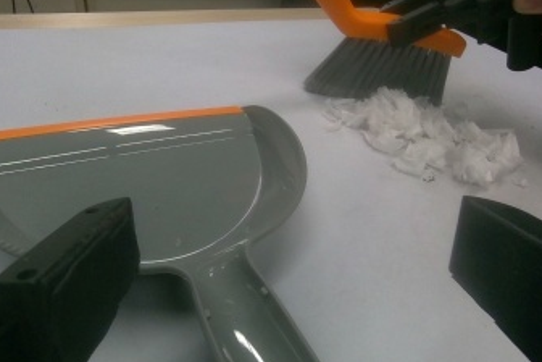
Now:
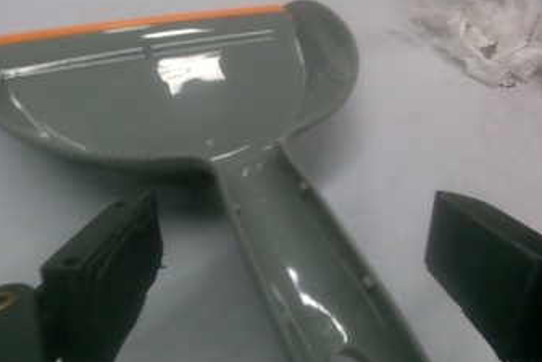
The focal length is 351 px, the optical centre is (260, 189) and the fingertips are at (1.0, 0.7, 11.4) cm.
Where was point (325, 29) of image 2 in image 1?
[278, 131]
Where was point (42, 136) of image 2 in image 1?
[11, 238]
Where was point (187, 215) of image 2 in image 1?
[158, 312]
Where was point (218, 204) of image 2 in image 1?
[187, 300]
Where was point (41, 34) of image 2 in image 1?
[14, 133]
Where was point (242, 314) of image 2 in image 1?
out of view
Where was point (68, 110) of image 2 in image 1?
[38, 209]
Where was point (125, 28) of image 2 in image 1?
[94, 127]
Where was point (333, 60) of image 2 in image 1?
[286, 161]
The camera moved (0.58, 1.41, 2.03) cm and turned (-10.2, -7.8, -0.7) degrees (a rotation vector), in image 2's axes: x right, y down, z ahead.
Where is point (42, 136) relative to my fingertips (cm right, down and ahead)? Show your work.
In image 1: (11, 238)
Lens distortion: small
Without the rotation = (11, 238) rotated by (10.2, 7.8, 0.7) degrees = (78, 171)
Shift in x = 78 - 42 = 36 px
Pixels from centre = 78 - 260 = -182 px
Depth = (focal length * move right - pixels from centre * move ahead) / shift = (351 * 0.58 - (-182) * 2.03) / 36 = (203.58 - (-369.46)) / 36 = 573.04 / 36 = 15.9 cm
Right of the camera = (x - centre x) * depth / focal length = (42 - 260) * 15.9 / 351 = -9.9 cm
Down from the camera = (y - centre y) * depth / focal length = (136 - 189) * 15.9 / 351 = -2.4 cm
From the fingertips = (right, down, depth) - fingertips = (-9.9, -2.4, 15.9) - (1.0, 0.7, 11.4) = (-10.9, -3.1, 4.5) cm
Between the fingers? no
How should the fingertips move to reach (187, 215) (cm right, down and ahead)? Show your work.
In image 1: (158, 312)
Lens distortion: small
Without the rotation = (158, 312) rotated by (10.2, 7.8, 0.7) degrees = (210, 242)
Shift in y = 242 - 215 = 27 px
Pixels from centre = 242 - 189 = 53 px
Depth = (focal length * move down - pixels from centre * move ahead) / shift = (351 * 1.41 - 53 * 2.03) / 27 = (494.91 - 107.59) / 27 = 387.32 / 27 = 14.3 cm
Right of the camera = (x - centre x) * depth / focal length = (187 - 260) * 14.3 / 351 = -3.0 cm
Down from the camera = (y - centre y) * depth / focal length = (215 - 189) * 14.3 / 351 = 1.1 cm
From the fingertips = (right, down, depth) - fingertips = (-3.0, 1.1, 14.3) - (1.0, 0.7, 11.4) = (-4.0, 0.4, 2.9) cm
Between the fingers? no
